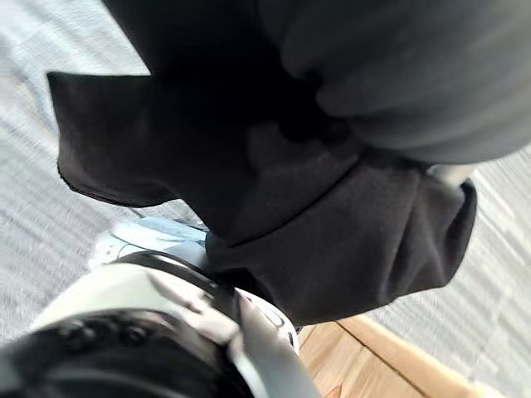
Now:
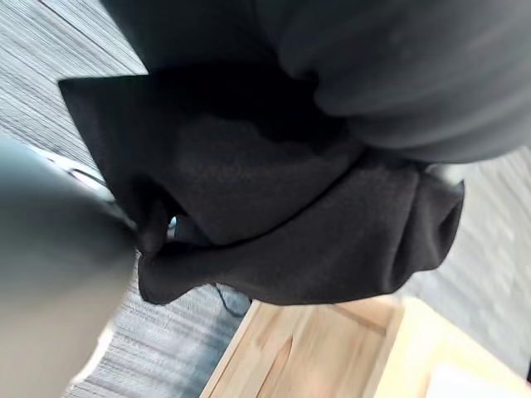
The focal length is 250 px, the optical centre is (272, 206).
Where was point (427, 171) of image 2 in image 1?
on the gripper
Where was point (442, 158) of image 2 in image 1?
on the gripper
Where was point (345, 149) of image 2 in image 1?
on the gripper
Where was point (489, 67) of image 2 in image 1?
on the gripper
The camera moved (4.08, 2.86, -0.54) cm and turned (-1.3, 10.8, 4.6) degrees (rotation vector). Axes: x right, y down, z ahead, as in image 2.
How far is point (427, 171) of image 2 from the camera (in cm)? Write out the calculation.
In image 1: it moves with the camera, so can't triangulate
Depth ≈ 7.6 cm
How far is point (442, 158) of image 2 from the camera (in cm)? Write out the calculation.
In image 1: it moves with the camera, so can't triangulate
Depth ≈ 7.0 cm
